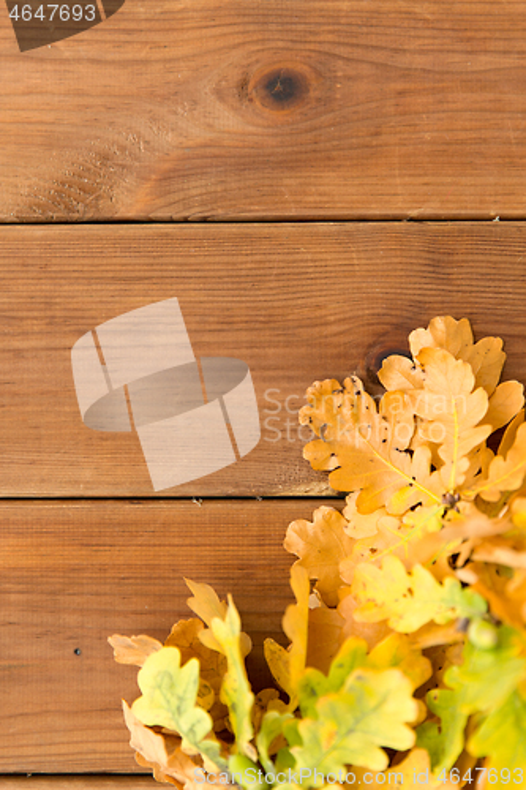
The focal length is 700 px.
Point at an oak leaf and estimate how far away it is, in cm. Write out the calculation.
Position in the image: (236, 678)
Opposite edges: (229, 596), (247, 756)
Span in the image = sqrt((247 - 229)**2 + (756 - 596)**2) = 161 px
Physical span ~ 6.0 cm
Depth = focal length * physical span / span in the image = 700 * 6.0 / 161 = 26.1 cm
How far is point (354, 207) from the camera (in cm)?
32.5
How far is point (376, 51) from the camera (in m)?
0.32
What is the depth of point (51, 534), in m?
0.33
